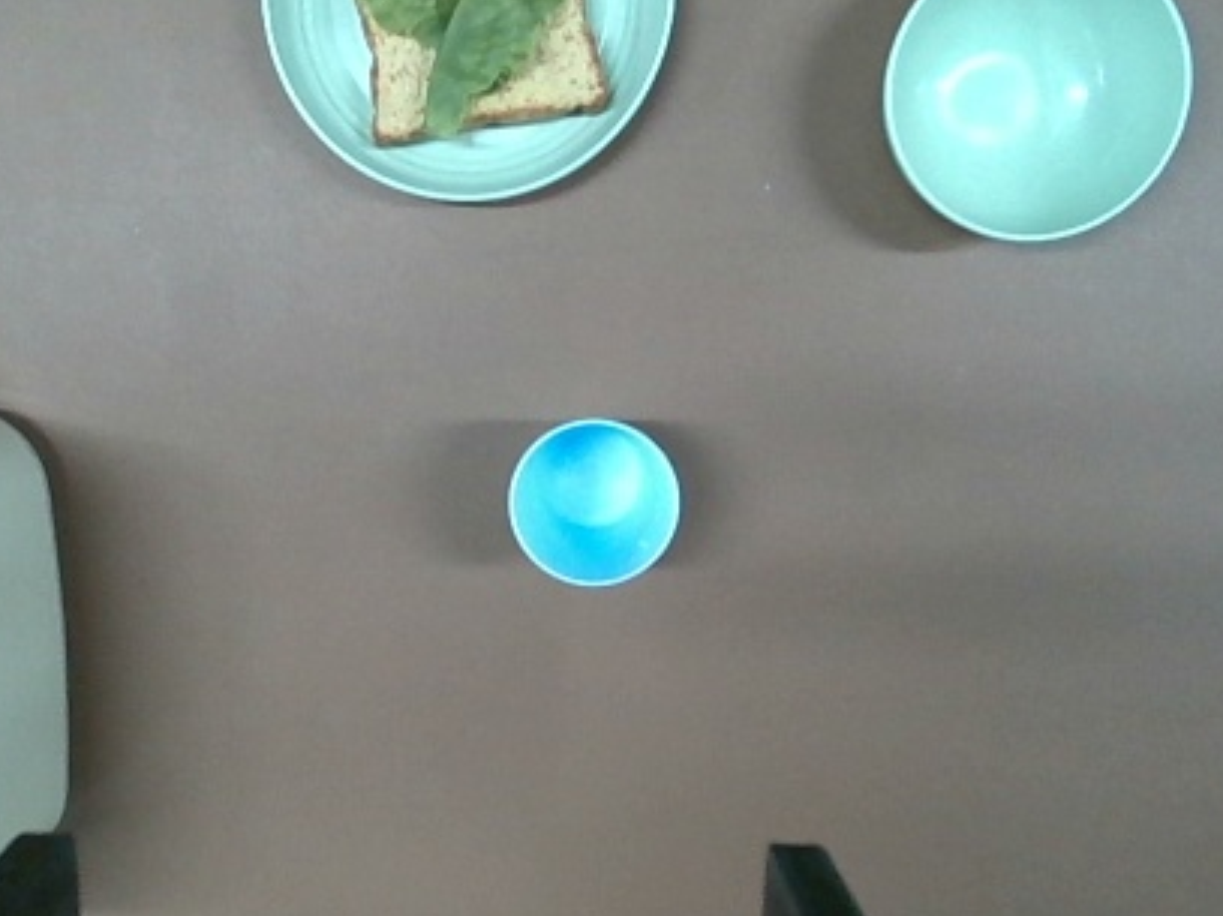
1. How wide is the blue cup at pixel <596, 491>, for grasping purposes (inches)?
About 3.3 in.
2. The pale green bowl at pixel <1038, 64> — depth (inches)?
About 22.1 in.
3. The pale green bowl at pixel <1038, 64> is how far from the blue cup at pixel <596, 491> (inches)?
About 11.8 in.
